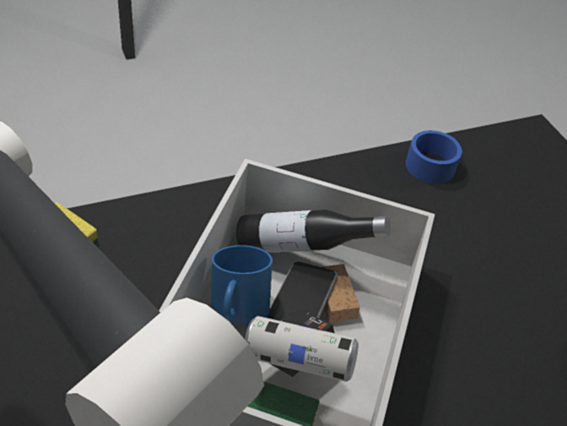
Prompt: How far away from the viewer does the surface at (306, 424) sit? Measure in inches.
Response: approx. 35.3in

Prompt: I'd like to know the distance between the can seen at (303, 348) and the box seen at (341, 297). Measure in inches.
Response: approx. 8.1in

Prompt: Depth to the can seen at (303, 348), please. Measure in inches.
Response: approx. 33.5in

